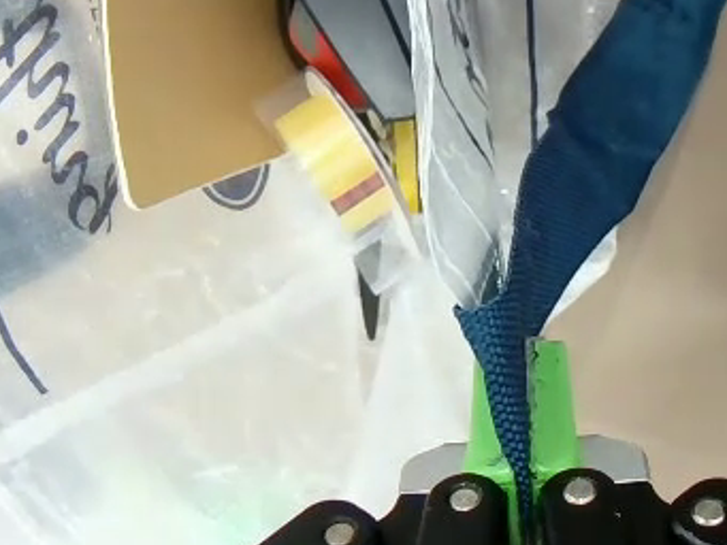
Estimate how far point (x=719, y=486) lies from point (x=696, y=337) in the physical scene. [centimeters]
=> Roughly 23 centimeters.
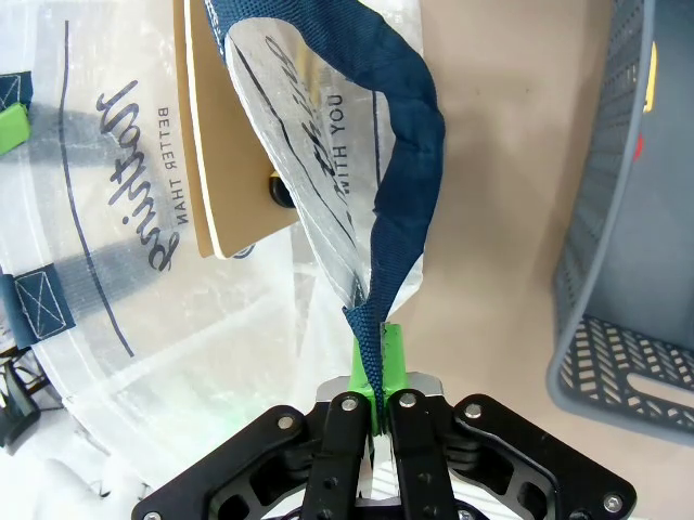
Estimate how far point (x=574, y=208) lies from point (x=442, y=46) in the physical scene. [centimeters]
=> Roughly 17 centimeters.
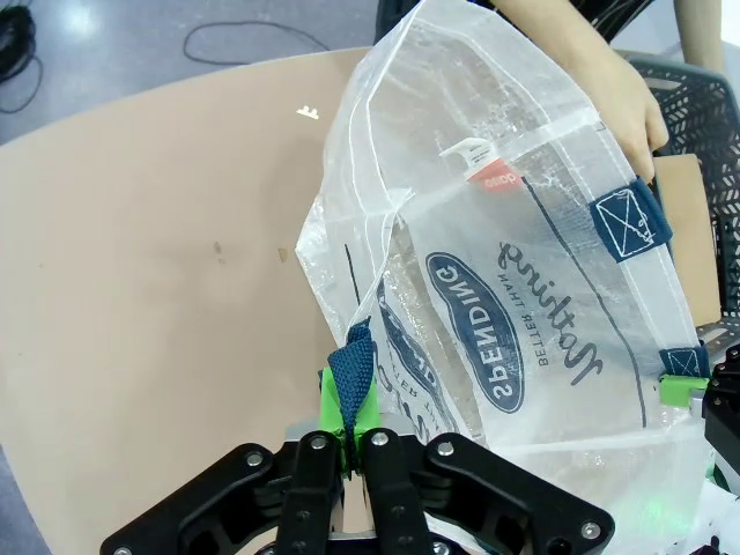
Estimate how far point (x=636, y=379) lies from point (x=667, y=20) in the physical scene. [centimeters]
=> Roughly 168 centimeters.
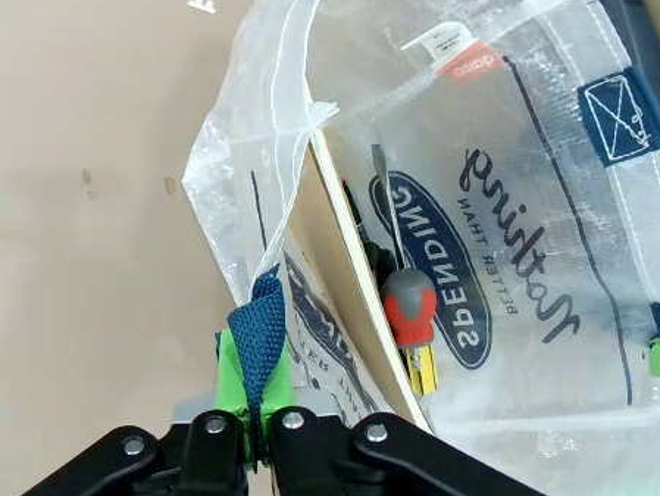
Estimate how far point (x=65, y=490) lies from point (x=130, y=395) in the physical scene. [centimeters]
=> Roughly 29 centimeters.
